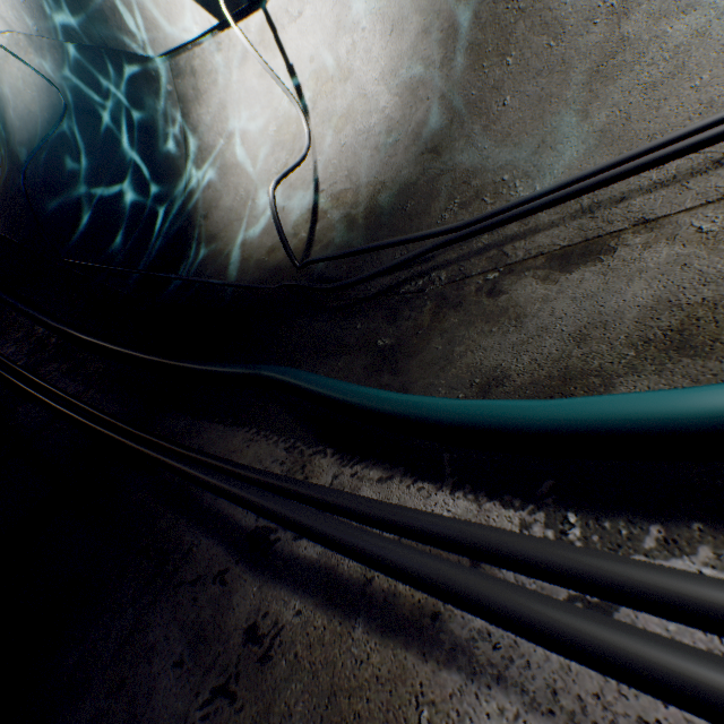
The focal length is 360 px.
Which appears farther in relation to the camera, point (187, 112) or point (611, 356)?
point (187, 112)

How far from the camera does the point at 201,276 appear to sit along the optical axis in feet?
10.9

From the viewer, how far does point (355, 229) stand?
2.37 m

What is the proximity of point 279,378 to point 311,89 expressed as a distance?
2418 mm

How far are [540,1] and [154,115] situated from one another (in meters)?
3.82

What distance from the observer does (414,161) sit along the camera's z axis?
2.21 meters

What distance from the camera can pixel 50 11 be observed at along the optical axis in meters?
3.68

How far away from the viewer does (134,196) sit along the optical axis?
4109 millimetres

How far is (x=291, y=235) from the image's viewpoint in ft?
9.27

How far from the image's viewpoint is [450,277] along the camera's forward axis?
5.49ft

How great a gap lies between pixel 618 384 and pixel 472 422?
0.35 metres

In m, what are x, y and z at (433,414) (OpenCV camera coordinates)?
(0.18, 0.13, 0.92)

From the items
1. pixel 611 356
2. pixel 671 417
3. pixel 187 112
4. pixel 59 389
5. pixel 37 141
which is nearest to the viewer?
pixel 671 417

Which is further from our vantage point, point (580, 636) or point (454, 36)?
point (454, 36)

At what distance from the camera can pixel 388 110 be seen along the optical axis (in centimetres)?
237

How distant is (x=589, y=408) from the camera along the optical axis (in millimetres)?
664

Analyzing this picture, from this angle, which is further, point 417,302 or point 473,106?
point 473,106

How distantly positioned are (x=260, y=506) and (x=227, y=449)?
2.24 ft

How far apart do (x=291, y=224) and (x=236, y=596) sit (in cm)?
255

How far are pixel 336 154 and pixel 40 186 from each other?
442 cm

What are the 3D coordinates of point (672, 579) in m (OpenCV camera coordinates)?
(0.41, 0.28, 0.47)

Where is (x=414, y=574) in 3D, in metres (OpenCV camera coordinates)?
(0.09, 0.38, 0.65)

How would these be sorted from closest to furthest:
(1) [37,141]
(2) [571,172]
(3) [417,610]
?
(3) [417,610], (2) [571,172], (1) [37,141]
